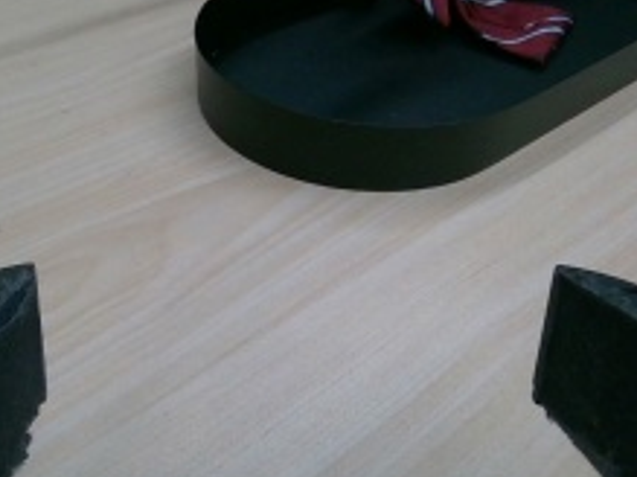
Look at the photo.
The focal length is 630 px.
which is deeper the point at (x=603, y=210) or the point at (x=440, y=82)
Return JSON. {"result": "point at (x=440, y=82)"}
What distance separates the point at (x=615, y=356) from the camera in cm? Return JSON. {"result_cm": 8.6}
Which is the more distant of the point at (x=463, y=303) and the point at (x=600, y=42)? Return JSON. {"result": "point at (x=600, y=42)"}
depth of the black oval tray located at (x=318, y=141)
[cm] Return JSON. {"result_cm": 25.0}
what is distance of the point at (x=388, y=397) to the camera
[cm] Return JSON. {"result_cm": 19.3}
